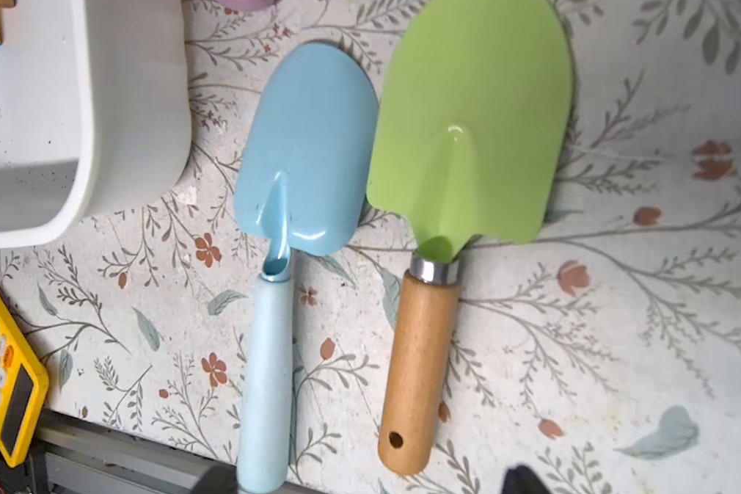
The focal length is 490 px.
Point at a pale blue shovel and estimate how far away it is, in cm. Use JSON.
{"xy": [300, 191], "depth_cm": 21.7}
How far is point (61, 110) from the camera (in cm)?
31.7
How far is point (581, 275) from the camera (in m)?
0.185
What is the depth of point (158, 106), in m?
0.236
